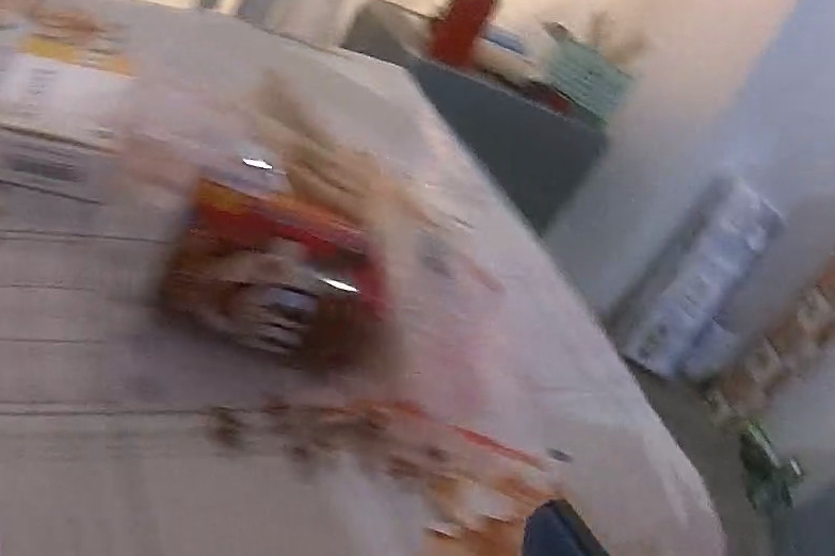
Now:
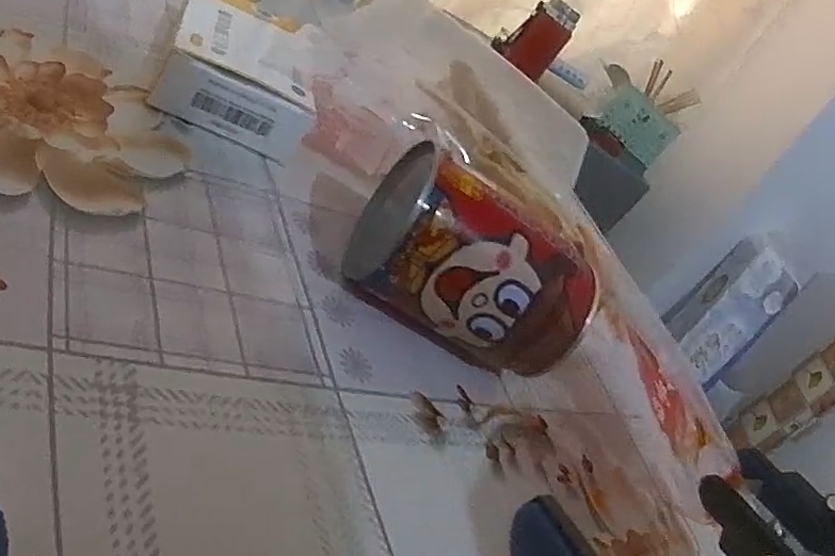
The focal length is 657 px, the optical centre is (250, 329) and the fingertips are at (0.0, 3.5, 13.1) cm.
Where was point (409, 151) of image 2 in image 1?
[195, 176]
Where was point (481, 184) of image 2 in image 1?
[247, 198]
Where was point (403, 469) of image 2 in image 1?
[185, 481]
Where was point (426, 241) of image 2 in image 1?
[190, 262]
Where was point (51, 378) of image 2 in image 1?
out of view
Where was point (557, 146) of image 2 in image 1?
[397, 133]
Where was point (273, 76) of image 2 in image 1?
[80, 126]
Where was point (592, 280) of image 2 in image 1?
[390, 271]
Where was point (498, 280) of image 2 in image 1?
[272, 289]
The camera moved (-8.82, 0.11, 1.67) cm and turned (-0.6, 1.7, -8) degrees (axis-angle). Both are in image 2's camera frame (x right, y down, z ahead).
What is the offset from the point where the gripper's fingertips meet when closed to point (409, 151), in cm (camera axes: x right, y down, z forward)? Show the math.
Match in image 1: (195, 176)
Lens distortion: small
With the camera's turn undone = (195, 176) rotated by (0.6, -1.7, 8) degrees = (198, 161)
Parallax in x = 198 − 409 = -211 px
Pixels from centre = 198 − 250 = -52 px
Depth = (focal length × move right − pixels from centre × move ahead) / parallax = (657 × (-8.82) − (-52) × 1.67) / (-211) = (-5794.74 − (-86.84)) / (-211) = -5707.9 / (-211) = 27.1 cm
Right of the camera ≈ 6.9 cm
Down from the camera ≈ -7.7 cm
Offset = (right, down, depth) − fingertips = (6.9, -7.7, 27.1) − (0.0, 3.5, 13.1) = (6.9, -11.2, 14.0) cm
Between the fingers? no
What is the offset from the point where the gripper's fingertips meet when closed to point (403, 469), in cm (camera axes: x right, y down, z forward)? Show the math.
Match in image 1: (185, 481)
Lens distortion: small
With the camera's turn undone = (185, 481) rotated by (0.6, -1.7, 8) degrees = (145, 462)
Parallax in x = 145 − 403 = -258 px
Pixels from centre = 145 − 250 = -105 px
Depth = (focal length × move right − pixels from centre × move ahead) / parallax = (657 × (-8.82) − (-105) × 1.67) / (-258) = (-5794.74 − (-175.35)) / (-258) = -5619.39 / (-258) = 21.8 cm
Right of the camera ≈ 5.2 cm
Down from the camera ≈ 4.8 cm
Offset = (right, down, depth) − fingertips = (5.2, 4.8, 21.8) − (0.0, 3.5, 13.1) = (5.2, 1.3, 8.7) cm
Between the fingers? no
